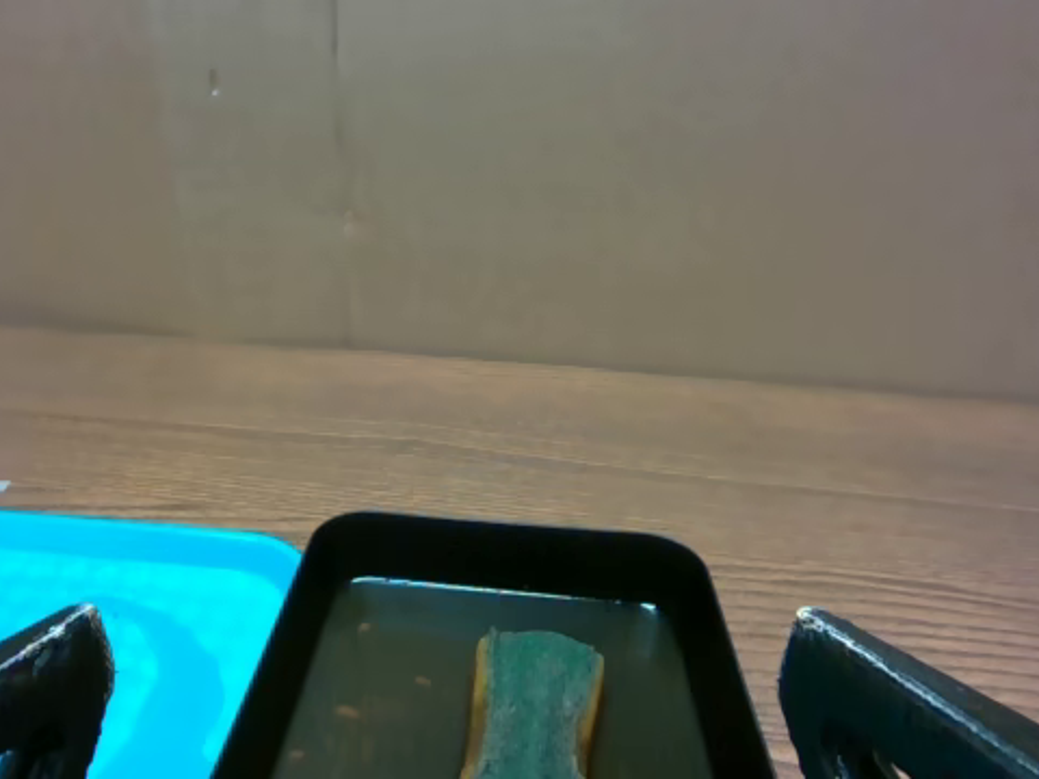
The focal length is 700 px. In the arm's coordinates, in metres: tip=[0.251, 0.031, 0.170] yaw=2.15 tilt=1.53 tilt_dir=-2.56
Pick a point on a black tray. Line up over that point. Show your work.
Black tray: pixel (408, 581)
Going straight down, the gripper lands: below the picture
Gap right in the picture ≈ -0.016 m
Gap up in the picture ≈ 0.210 m
Picture right, in the arm's axes = (cos(yaw), sin(yaw)) = (cos(2.15), sin(2.15)) = (-0.547, 0.837)
Picture up, in the arm's axes = (-sin(yaw), cos(yaw)) = (-0.837, -0.547)
Move = gap right * picture right + gap up * picture up = -0.016 * (-0.547, 0.837) + 0.210 * (-0.837, -0.547) = (-0.167, -0.128) m
Target = tip + move = (0.251, 0.031) + (-0.167, -0.128) = (0.084, -0.097) m
Length of the move = sqrt((-0.167)^2 + (-0.128)^2) = 0.210 m
Lined up already (within 0.02 m)? 0.210 >= 0.02, so no
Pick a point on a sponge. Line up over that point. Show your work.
Sponge: pixel (537, 680)
Going straight down, the gripper lands: below the picture
Gap right in the picture ≈ 0.039 m
Gap up in the picture ≈ 0.122 m
Picture right, in the arm's axes = (cos(yaw), sin(yaw)) = (cos(2.15), sin(2.15)) = (-0.547, 0.837)
Picture up, in the arm's axes = (-sin(yaw), cos(yaw)) = (-0.837, -0.547)
Move = gap right * picture right + gap up * picture up = 0.039 * (-0.547, 0.837) + 0.122 * (-0.837, -0.547) = (-0.123, -0.034) m
Target = tip + move = (0.251, 0.031) + (-0.123, -0.034) = (0.128, -0.003) m
Length of the move = sqrt((-0.123)^2 + (-0.034)^2) = 0.128 m
Lined up already (within 0.02 m)? 0.128 >= 0.02, so no
